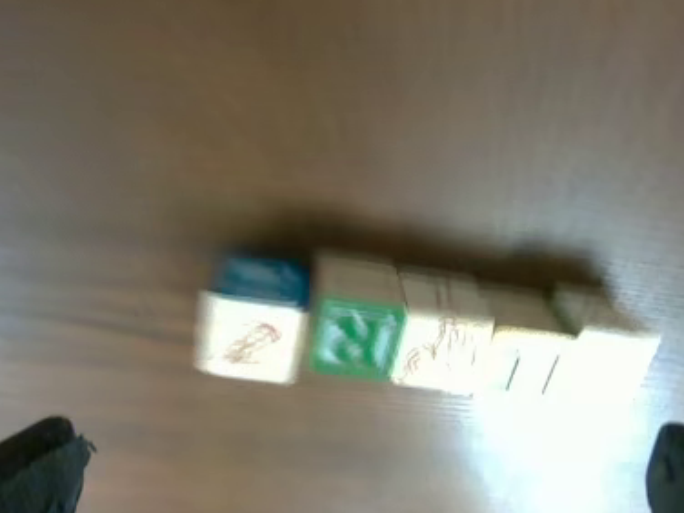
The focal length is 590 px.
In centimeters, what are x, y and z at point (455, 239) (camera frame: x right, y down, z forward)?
(4.3, -0.7, 22.0)

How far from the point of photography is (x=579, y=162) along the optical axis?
0.684ft

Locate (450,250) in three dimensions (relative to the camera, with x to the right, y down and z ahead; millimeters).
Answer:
(41, -3, 221)

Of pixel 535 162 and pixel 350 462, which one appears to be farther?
pixel 350 462

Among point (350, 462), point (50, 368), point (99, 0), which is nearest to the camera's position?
point (99, 0)

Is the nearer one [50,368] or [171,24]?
[171,24]

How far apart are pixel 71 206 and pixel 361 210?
10.2 centimetres

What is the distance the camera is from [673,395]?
0.836 feet

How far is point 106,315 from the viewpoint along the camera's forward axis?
0.23m

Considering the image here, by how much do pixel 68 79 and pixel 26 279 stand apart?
7.7 cm

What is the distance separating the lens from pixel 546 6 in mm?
186

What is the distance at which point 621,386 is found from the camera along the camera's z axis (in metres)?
0.21

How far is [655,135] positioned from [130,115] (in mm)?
183

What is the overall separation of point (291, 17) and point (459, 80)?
59 mm

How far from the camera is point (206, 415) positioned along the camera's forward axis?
24.9cm

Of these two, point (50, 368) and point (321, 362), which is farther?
point (50, 368)

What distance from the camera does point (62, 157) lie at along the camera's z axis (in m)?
0.20

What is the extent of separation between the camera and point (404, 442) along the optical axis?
0.852 feet

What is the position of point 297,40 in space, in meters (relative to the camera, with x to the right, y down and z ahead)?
(-0.014, -0.069, 0.188)

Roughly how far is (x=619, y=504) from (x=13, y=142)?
0.30 meters

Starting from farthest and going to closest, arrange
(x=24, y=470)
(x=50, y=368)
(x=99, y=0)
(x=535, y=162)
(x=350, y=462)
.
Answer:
(x=350, y=462) → (x=50, y=368) → (x=535, y=162) → (x=99, y=0) → (x=24, y=470)

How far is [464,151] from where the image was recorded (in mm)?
205
